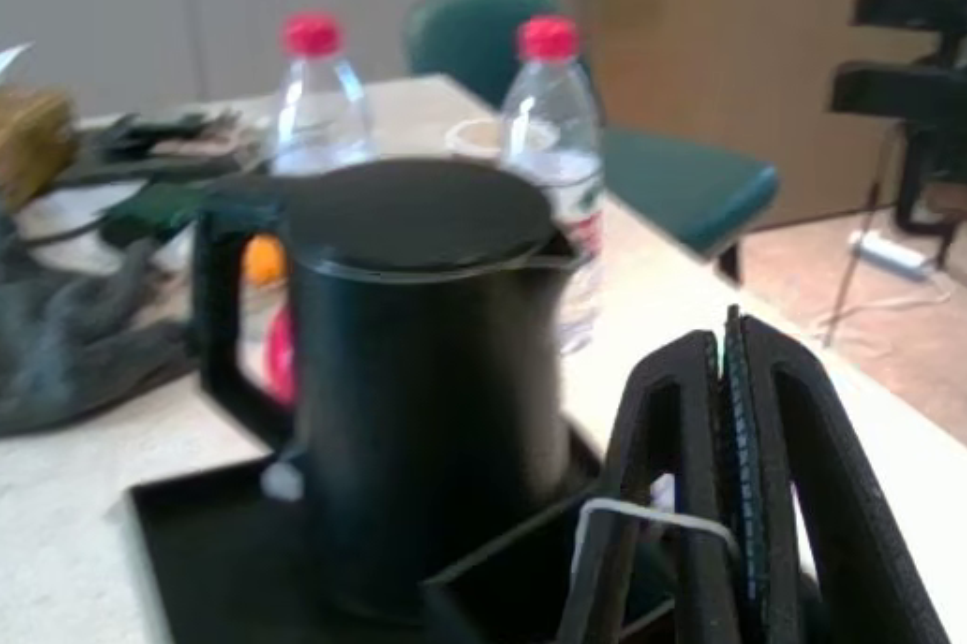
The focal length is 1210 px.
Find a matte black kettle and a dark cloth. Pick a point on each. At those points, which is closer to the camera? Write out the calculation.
Matte black kettle: pixel (424, 439), depth ≈ 52.8 cm
Dark cloth: pixel (32, 354), depth ≈ 71.2 cm
Comparison: 52.8 < 71.2
Closer to the camera: matte black kettle
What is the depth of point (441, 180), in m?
0.560
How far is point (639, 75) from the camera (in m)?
2.531
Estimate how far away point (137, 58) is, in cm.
200.9
